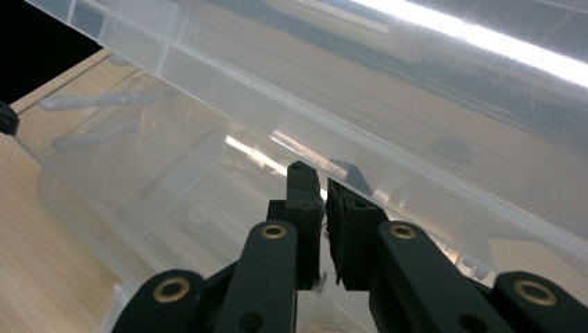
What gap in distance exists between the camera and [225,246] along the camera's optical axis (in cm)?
31.3

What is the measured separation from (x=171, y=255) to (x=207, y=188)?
0.082 metres

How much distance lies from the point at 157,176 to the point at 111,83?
200 millimetres

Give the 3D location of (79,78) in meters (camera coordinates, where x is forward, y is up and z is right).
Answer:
(0.461, 0.135, -0.330)

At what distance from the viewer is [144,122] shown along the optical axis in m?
0.404

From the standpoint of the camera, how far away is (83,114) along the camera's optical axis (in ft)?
1.368

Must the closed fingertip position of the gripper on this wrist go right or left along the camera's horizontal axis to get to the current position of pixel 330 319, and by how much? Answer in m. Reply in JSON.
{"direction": "right", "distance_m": 0.025}

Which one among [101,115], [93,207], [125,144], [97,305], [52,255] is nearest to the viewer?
[97,305]

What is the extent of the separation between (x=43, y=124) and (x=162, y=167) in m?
0.199

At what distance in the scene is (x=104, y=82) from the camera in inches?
17.87

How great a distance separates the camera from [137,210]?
0.337m

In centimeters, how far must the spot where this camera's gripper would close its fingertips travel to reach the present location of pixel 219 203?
24.6

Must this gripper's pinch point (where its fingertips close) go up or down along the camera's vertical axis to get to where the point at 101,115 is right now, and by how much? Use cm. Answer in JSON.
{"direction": "up", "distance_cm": 7.6}

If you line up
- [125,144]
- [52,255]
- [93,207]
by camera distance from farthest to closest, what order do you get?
[125,144] > [93,207] > [52,255]

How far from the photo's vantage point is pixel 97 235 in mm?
322

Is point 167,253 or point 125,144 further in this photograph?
point 125,144

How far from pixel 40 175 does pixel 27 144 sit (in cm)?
6.2

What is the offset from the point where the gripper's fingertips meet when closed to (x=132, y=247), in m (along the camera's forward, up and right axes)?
(0.201, -0.079, -0.177)

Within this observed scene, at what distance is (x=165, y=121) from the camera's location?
0.401 meters

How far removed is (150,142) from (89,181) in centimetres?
8.2

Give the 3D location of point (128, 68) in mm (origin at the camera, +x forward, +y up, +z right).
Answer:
(471, 153, -260)

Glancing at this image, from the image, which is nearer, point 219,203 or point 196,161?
point 219,203

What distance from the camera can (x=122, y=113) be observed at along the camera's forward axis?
41.4 cm

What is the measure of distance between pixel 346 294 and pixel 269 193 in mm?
131

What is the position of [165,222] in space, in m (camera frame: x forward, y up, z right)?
(0.328, -0.062, -0.139)

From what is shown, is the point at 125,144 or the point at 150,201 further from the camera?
the point at 125,144

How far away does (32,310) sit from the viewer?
0.284 m
